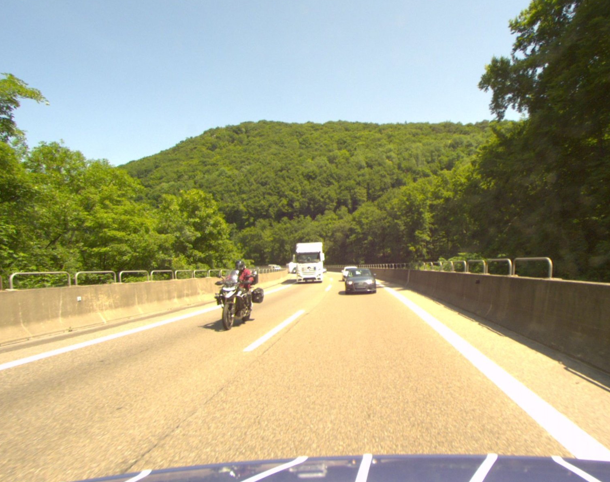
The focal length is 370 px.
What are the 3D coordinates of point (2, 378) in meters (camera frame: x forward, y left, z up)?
(6.80, 4.80, -2.28)

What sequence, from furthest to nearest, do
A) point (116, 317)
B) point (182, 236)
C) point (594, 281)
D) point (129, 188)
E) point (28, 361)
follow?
point (182, 236) > point (129, 188) > point (594, 281) > point (116, 317) > point (28, 361)

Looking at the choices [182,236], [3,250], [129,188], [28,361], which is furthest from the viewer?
[182,236]

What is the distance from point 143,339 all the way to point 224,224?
26.9 metres

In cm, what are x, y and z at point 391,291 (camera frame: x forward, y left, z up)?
(1999, -499, -285)

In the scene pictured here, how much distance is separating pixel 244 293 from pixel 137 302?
5.34 m

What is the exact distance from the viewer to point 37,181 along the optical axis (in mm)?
16468

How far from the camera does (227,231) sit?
34598 mm

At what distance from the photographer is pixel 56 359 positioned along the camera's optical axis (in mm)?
8059

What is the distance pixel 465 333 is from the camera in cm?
765

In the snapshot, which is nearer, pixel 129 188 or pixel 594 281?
pixel 594 281

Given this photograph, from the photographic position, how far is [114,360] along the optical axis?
7.60 m

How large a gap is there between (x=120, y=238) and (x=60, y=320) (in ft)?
43.8

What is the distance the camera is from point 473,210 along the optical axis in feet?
134

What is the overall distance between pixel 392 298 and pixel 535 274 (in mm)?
17523

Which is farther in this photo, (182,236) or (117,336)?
(182,236)

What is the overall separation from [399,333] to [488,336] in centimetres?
201

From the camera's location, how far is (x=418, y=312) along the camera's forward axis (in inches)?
449

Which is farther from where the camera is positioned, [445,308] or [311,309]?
[311,309]

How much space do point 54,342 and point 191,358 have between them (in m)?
4.69

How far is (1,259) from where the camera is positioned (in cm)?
1387

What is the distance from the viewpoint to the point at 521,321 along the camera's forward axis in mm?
6788

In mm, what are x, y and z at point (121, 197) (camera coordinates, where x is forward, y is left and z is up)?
(28592, 12257, 2855)
